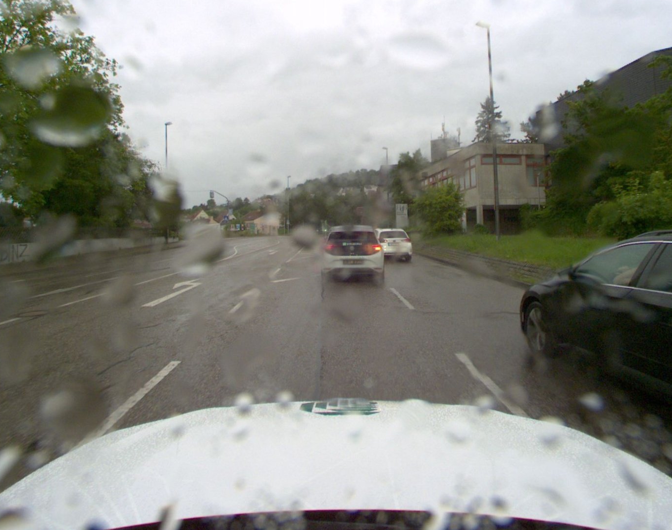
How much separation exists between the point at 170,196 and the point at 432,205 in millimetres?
22163

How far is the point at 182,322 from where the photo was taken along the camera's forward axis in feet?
25.3

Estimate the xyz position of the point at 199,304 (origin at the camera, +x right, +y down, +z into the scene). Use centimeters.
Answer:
(-266, 75, 937)

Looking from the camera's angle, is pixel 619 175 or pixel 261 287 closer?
pixel 261 287

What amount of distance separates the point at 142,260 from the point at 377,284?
15.9 metres

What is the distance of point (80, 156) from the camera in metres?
24.2

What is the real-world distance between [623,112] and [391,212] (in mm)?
35131

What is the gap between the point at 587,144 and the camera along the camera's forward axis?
26082 millimetres

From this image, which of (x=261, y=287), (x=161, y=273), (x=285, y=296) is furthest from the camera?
(x=161, y=273)

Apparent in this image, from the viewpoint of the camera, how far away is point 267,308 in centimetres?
886

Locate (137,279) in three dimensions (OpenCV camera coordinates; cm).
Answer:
(-608, 40, 1459)

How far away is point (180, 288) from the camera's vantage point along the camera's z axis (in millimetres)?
11816

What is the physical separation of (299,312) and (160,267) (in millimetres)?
12540

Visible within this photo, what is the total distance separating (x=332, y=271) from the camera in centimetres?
1256

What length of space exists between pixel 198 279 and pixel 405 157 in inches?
1808

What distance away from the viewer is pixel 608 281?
4493 mm

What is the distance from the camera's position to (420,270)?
16.2m

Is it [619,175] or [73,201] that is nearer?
[619,175]

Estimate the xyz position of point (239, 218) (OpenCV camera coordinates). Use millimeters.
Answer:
(-15167, -7376, 74221)

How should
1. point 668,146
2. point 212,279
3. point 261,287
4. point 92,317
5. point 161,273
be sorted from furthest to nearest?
point 668,146
point 161,273
point 212,279
point 261,287
point 92,317

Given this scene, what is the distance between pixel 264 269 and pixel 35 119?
1235cm

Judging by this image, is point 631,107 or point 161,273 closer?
point 161,273

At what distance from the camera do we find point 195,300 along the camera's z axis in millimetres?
10019
